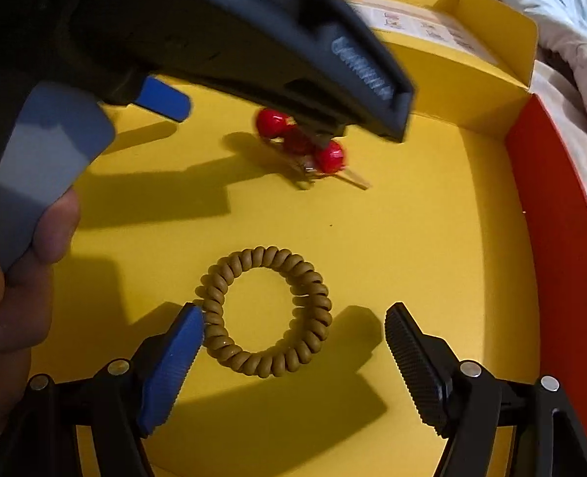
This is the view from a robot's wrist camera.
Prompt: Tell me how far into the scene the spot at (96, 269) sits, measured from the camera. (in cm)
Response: 13.8 centimetres

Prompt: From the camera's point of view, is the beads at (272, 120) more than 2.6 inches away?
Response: yes

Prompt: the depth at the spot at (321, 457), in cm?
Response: 9.9 centimetres

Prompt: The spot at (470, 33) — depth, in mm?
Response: 218 millimetres

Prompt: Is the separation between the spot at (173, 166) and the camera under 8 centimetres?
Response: no

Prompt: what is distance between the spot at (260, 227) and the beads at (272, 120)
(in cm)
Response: 5.4 centimetres

